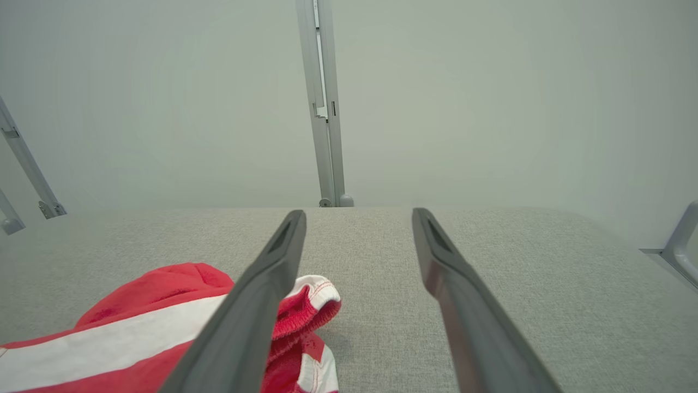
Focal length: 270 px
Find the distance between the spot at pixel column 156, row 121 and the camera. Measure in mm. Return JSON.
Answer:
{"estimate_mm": 729}
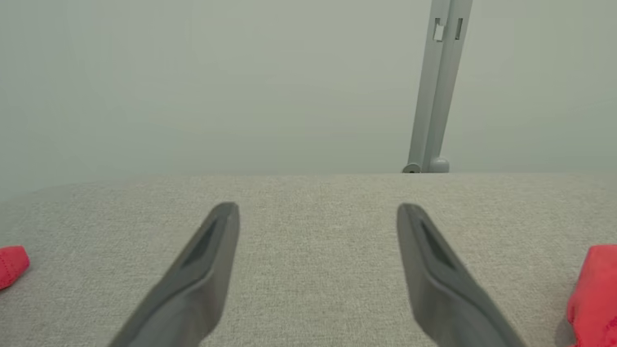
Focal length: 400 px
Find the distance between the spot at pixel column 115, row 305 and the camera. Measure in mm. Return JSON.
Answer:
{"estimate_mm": 267}
